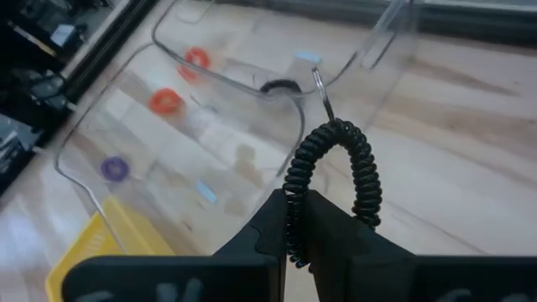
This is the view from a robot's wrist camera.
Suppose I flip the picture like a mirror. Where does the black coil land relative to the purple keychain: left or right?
left
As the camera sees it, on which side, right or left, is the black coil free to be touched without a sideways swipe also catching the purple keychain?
right
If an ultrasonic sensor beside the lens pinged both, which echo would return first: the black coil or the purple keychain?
the black coil
